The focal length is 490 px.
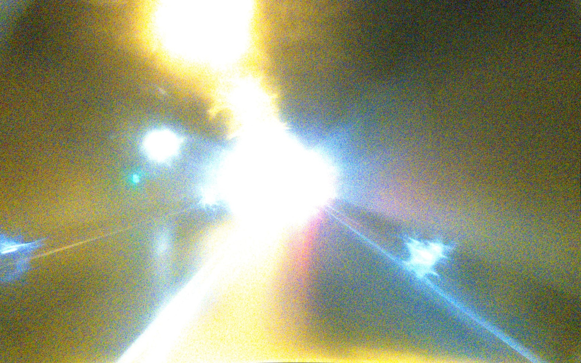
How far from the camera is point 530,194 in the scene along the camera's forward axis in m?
7.69

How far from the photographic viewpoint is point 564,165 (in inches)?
270

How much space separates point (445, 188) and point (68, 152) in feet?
35.9

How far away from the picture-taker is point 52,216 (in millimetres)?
13369

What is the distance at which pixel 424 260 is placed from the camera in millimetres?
8692

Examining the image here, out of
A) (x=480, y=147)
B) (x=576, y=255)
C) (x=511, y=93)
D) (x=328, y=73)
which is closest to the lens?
(x=576, y=255)

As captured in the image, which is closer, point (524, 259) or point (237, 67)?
point (524, 259)

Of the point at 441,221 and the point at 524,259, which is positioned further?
the point at 441,221

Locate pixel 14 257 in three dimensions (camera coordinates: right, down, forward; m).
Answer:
(-5.07, 1.36, 8.83)

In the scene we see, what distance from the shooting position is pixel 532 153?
7.81 metres

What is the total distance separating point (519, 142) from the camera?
8310 mm

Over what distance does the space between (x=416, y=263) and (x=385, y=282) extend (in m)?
1.92

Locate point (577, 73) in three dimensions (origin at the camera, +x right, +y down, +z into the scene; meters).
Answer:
(3.77, -1.34, 6.53)

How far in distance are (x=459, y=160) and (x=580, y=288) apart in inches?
205

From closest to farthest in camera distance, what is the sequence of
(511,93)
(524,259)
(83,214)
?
1. (524,259)
2. (511,93)
3. (83,214)

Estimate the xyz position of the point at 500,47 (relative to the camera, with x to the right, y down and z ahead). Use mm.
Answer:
(3605, -2195, 8564)

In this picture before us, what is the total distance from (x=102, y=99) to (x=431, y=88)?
407 inches

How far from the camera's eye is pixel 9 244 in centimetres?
1025

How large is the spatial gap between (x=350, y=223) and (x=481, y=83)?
7879 mm

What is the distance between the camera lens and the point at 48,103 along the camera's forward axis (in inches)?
524

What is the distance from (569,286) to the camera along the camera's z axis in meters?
6.07

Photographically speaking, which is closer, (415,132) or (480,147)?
(480,147)

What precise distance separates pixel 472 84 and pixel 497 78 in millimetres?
864
